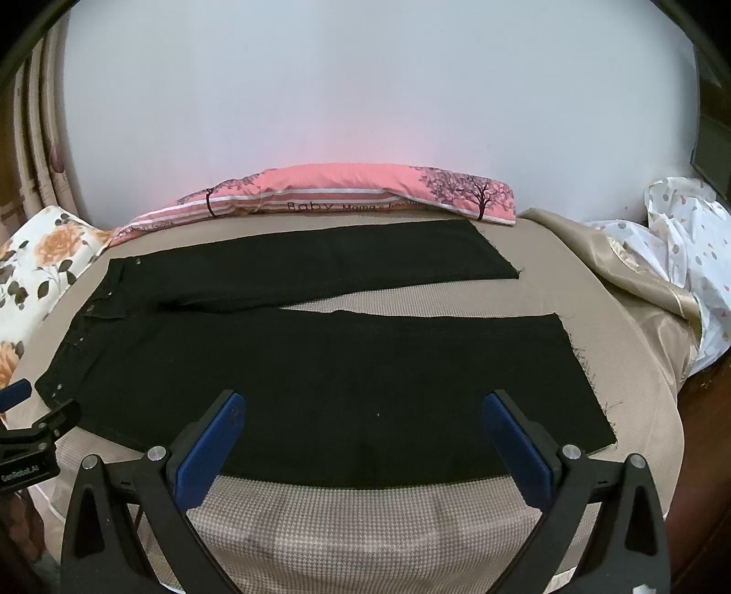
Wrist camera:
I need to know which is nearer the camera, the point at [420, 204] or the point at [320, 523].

Closer: the point at [320, 523]

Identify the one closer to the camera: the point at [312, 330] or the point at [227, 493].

Should be the point at [227, 493].

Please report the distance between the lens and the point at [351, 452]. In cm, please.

20.5 cm.

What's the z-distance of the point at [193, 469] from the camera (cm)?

It's about 6.3 cm away.

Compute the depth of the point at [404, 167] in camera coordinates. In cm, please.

52.1 cm or so.

